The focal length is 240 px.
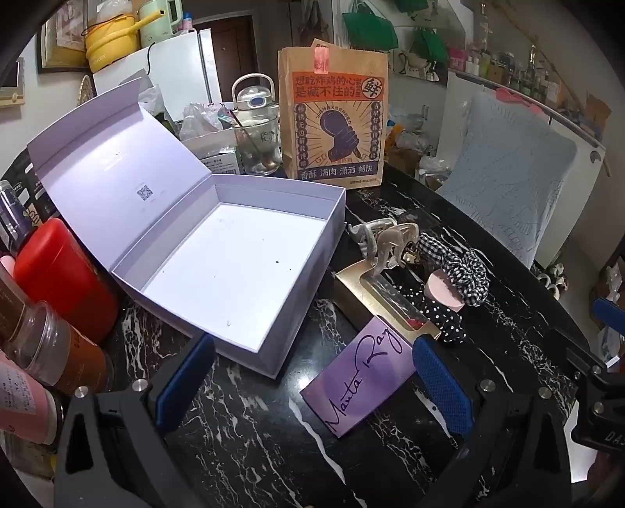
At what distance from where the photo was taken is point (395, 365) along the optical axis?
146 mm

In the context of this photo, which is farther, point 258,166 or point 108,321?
point 258,166

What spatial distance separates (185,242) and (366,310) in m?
0.270

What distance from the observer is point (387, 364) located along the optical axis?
14.9cm

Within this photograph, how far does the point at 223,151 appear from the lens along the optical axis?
0.372m

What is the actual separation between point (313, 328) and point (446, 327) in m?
0.127

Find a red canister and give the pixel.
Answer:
(59,277)

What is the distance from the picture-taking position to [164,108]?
41.9cm

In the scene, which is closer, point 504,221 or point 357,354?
point 357,354

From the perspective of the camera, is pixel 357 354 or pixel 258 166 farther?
pixel 258 166

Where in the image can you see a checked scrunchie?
(465, 273)

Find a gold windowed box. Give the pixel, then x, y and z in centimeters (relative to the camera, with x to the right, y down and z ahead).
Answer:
[375, 301], at (5.3, 3.0, 19.0)

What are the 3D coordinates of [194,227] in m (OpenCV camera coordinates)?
(-0.180, -0.058, 0.336)

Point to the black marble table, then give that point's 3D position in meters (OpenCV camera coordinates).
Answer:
(254, 430), at (-0.047, 0.138, 0.161)

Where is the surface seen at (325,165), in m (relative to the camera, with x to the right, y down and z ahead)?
(0.022, -0.149, 0.340)

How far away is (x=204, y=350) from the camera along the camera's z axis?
0.092 meters

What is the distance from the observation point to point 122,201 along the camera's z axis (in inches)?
9.31

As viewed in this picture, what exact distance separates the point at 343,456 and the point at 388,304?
0.132 meters

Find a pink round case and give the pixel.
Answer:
(443, 293)

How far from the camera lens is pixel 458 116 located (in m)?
1.139

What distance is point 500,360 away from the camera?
0.579 feet

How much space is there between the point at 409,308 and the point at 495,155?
77.5 cm

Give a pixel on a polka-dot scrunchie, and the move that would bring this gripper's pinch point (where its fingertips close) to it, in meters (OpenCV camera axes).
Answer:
(449, 324), offset (0.130, 0.021, 0.062)
